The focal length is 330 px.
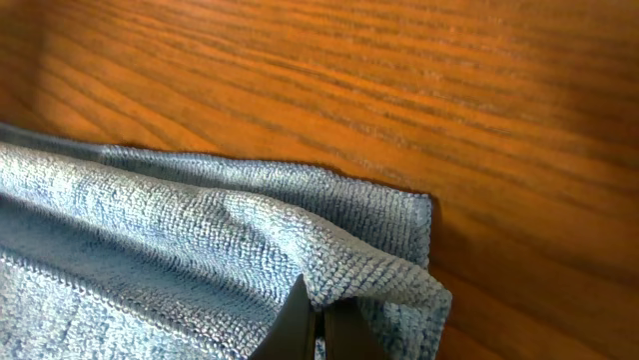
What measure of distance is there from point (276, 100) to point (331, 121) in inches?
1.04

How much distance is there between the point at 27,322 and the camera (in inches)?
5.42

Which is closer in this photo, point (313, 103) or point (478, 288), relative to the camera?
point (478, 288)

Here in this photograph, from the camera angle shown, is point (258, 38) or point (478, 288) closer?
point (478, 288)

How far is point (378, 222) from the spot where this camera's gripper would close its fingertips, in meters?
0.032

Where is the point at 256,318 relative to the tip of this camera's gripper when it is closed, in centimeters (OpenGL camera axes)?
(-2.0, -1.2, -1.4)

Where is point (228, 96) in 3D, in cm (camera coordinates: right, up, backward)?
(-3.8, 3.6, -14.1)

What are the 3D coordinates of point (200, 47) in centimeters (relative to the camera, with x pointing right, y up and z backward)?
(-5.5, 6.1, -15.1)

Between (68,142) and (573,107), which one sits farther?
(68,142)

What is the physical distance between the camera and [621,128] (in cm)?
9.7

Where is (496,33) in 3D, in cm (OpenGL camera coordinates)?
(6.4, 5.1, -11.3)

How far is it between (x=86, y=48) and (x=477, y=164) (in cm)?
20.3

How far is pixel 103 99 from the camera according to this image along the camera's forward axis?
16.3cm

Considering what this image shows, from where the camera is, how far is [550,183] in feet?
0.326

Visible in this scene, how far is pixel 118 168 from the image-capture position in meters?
0.141

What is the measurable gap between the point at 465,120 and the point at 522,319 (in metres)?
0.064

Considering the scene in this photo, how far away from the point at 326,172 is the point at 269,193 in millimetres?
24

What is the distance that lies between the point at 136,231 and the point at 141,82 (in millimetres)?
77

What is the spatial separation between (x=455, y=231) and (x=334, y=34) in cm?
8.9

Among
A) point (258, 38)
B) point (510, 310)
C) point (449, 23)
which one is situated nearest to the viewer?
point (510, 310)

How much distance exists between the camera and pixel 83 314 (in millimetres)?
126

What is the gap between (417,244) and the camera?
0.104m

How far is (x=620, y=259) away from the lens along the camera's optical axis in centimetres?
9.0

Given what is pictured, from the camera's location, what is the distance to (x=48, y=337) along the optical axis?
0.433 feet

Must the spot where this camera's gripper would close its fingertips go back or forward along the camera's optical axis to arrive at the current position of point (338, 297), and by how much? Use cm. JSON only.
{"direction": "back", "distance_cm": 1.7}

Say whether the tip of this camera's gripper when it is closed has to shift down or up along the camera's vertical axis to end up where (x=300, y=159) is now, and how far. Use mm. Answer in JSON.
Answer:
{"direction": "up", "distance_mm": 42}

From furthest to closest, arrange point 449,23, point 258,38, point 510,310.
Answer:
point 258,38, point 449,23, point 510,310
